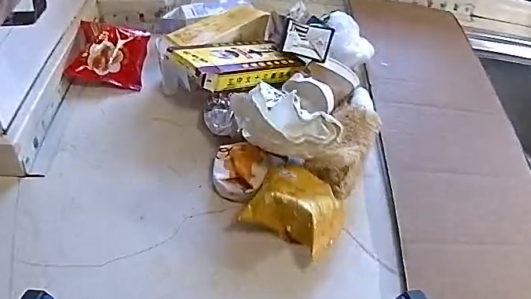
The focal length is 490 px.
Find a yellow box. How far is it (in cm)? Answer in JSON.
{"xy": [239, 64], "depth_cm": 46.0}
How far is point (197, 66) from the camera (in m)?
0.44
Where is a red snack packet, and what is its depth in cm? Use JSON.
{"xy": [107, 53], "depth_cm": 51.0}
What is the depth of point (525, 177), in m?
0.41
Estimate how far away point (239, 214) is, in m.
0.37
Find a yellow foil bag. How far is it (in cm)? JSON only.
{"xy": [294, 217], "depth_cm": 36.2}
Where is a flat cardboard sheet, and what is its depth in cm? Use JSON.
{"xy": [453, 171], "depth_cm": 42.4}
